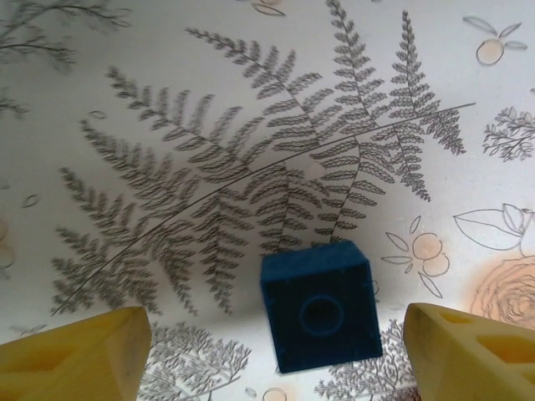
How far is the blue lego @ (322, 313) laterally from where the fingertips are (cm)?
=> 1.4 cm to the right
